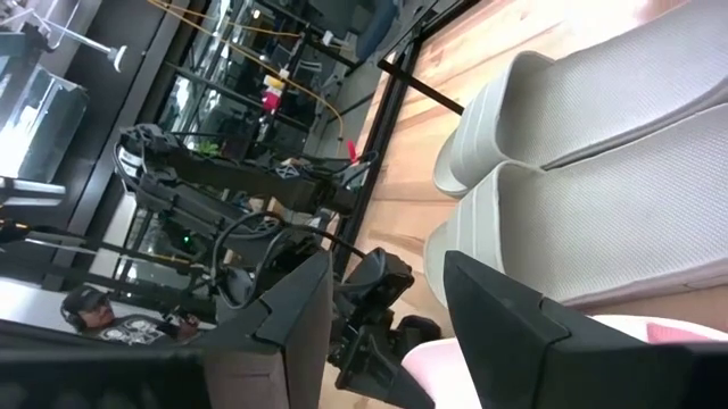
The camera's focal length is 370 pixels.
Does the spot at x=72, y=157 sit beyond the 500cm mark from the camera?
nope

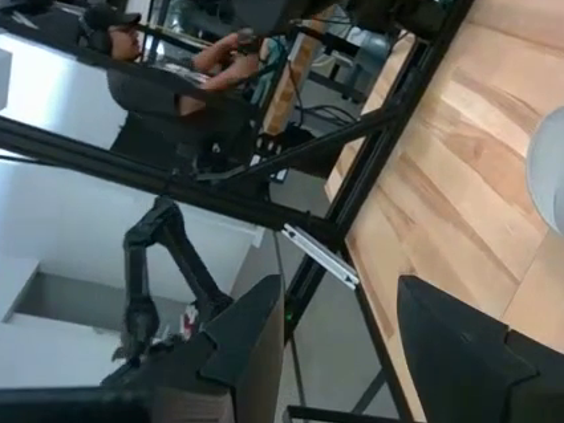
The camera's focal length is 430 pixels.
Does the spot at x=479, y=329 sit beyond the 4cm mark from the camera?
yep

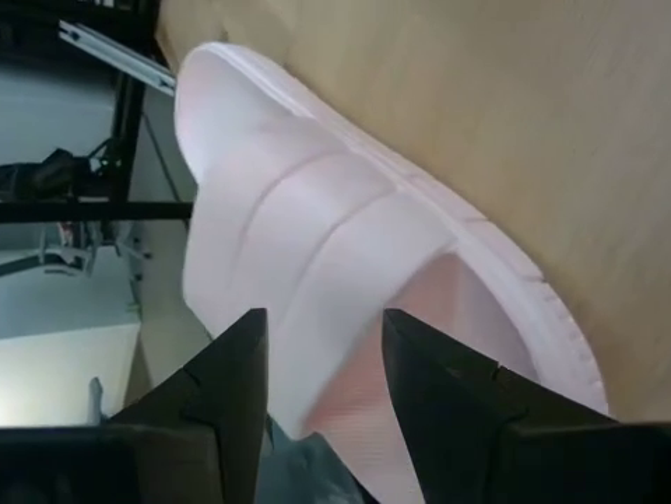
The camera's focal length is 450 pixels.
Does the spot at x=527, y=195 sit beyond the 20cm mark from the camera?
nope

